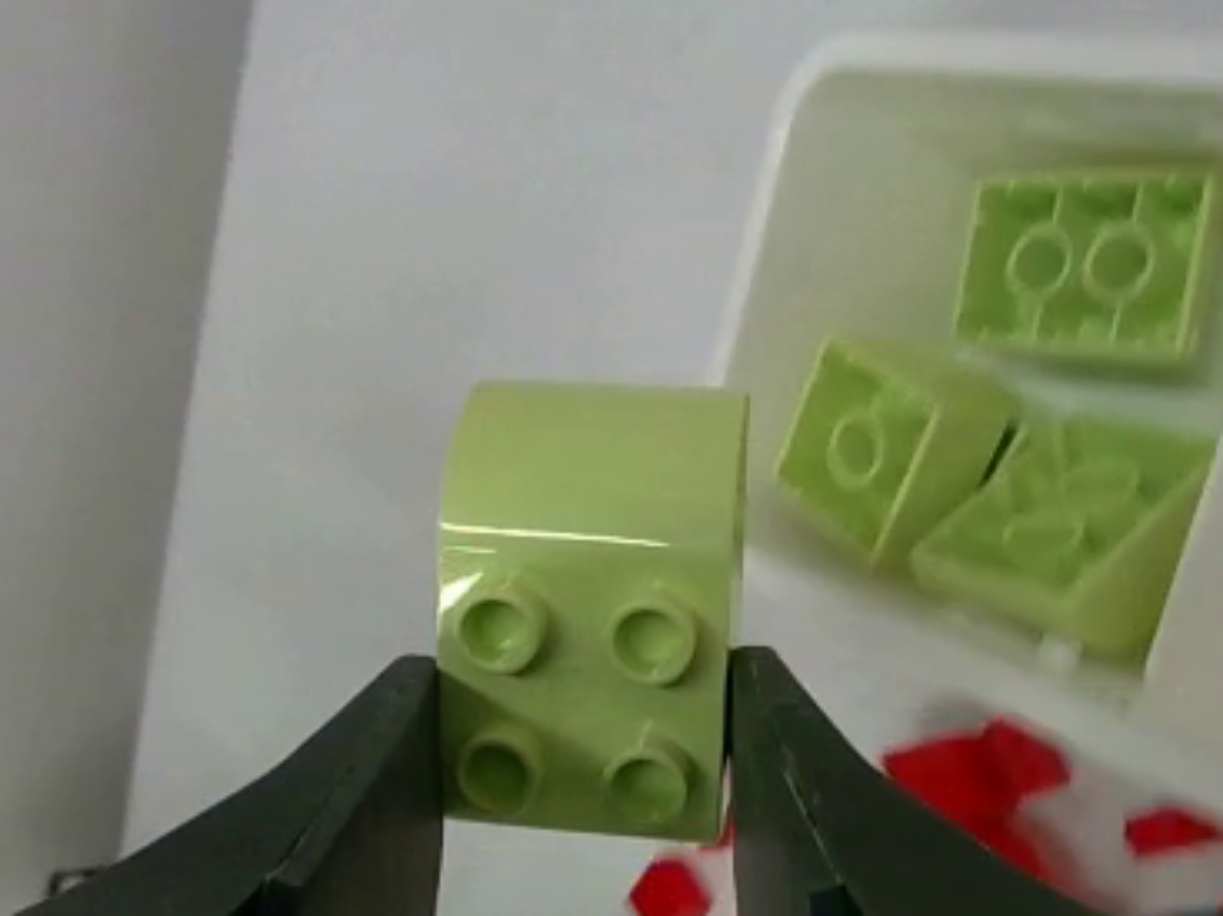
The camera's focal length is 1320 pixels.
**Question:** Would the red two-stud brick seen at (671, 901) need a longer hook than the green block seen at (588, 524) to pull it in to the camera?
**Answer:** yes

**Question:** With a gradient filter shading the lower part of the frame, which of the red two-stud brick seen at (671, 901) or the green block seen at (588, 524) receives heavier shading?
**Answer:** the red two-stud brick

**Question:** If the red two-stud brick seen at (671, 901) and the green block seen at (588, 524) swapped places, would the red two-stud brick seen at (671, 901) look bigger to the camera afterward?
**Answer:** yes

